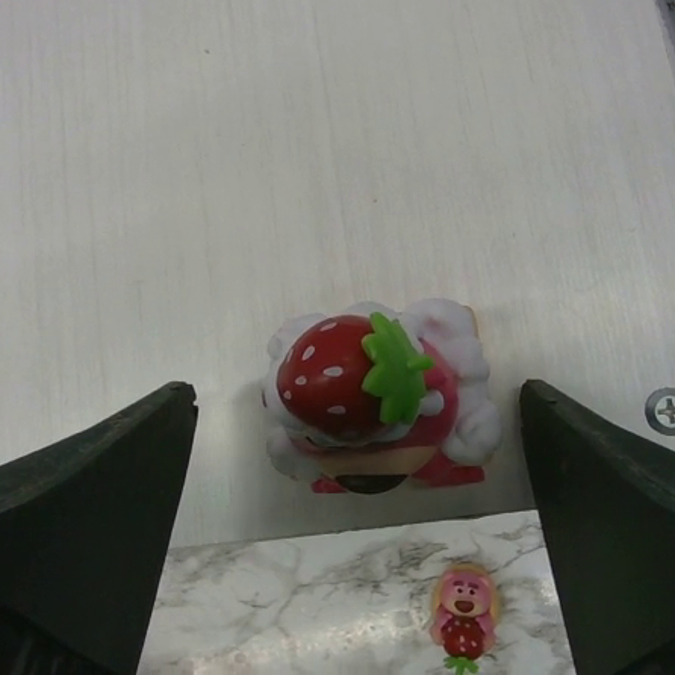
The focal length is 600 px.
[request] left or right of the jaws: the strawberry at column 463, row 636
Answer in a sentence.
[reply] The strawberry at column 463, row 636 lies to the gripper's right.
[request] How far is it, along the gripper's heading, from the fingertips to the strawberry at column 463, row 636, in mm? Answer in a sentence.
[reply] In the gripper's forward direction, the gap from the tips to the strawberry at column 463, row 636 measures 15 mm.
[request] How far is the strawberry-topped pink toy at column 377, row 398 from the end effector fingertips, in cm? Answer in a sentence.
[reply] The strawberry-topped pink toy at column 377, row 398 lies roughly 6.0 cm from the fingertips.
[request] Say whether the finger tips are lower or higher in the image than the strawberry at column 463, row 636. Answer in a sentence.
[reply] The finger tips are higher in the image.
